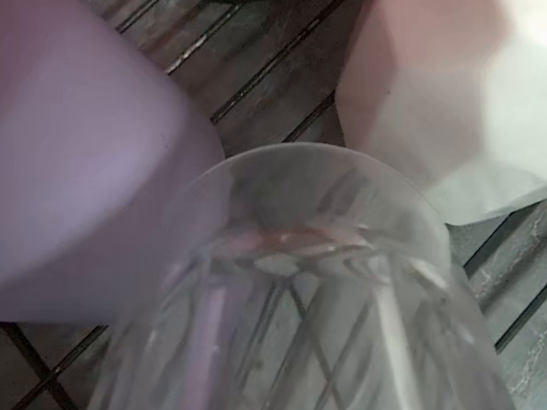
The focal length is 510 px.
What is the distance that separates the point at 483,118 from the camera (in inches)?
3.81

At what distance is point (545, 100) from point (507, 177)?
30 mm

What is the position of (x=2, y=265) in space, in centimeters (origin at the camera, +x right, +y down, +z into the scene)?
(-4.7, 1.0, 9.3)

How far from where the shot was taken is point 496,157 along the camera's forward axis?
105mm

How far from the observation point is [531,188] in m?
0.117

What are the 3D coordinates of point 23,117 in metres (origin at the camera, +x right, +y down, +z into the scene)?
(-0.038, -0.013, 0.079)

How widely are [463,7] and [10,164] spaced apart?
7.8 centimetres

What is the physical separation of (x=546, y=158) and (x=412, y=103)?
0.097ft

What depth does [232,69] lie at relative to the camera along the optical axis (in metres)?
0.219

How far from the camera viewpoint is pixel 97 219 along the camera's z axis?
106 mm

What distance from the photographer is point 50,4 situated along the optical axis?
8.6cm

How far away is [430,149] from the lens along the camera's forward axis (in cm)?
12.2

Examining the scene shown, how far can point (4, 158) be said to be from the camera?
7.8 centimetres

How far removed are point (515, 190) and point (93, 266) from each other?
0.329 feet

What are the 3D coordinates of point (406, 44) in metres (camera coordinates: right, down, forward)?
(0.028, -0.031, 0.102)

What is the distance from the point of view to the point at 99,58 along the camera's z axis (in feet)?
0.328

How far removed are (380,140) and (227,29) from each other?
0.358ft
